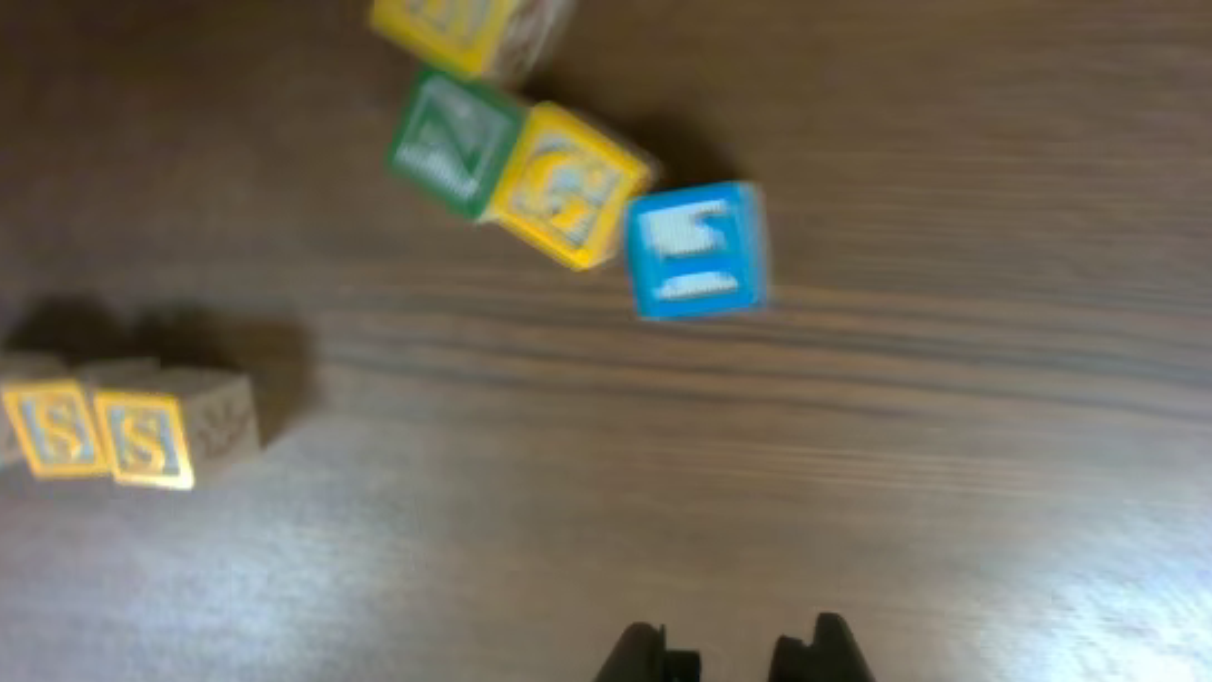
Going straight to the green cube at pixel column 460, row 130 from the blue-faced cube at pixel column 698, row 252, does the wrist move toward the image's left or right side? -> left
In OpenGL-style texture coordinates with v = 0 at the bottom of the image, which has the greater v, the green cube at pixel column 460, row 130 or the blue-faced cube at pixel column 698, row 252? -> the green cube
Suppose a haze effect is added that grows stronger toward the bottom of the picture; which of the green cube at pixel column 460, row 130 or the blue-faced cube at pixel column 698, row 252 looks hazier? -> the blue-faced cube
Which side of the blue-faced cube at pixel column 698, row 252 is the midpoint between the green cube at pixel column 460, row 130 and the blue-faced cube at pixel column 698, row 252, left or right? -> left
